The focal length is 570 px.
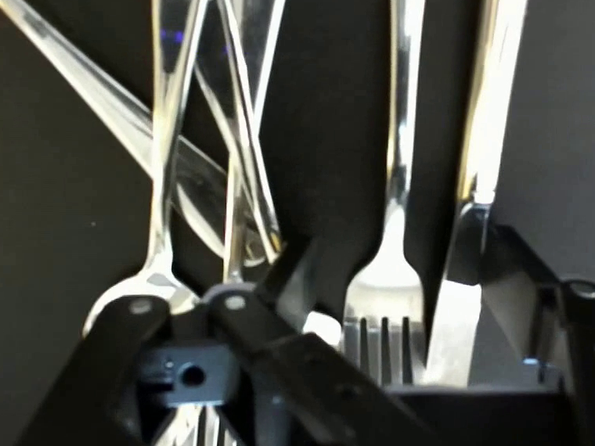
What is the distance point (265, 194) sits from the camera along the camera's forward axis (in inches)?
6.37

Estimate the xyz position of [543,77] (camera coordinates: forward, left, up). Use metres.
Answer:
(0.157, -0.068, 0.040)

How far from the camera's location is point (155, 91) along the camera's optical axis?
15.2cm

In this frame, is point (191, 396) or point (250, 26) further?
point (250, 26)

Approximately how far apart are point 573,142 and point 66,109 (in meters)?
0.141

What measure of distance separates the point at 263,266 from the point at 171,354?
2.55 inches

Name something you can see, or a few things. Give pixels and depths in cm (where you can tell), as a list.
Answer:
- slanting handle (64, 56): 15.0 cm
- spoon (143, 289)
- knife (495, 84): 15.6 cm
- fork (387, 283): 17.2 cm

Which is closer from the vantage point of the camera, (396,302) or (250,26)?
(250,26)

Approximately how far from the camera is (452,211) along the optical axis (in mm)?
169

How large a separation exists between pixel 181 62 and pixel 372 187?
0.207 ft

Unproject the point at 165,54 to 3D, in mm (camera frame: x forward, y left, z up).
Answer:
(149, 34, 44)

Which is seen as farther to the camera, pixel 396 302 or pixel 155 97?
pixel 396 302

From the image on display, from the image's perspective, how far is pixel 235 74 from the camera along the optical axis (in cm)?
15.2

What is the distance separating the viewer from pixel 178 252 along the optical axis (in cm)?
16.8

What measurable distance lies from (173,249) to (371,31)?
0.271ft

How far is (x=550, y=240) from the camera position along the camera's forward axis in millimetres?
173

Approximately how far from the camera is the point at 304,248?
0.493 feet

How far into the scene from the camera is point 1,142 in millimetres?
157
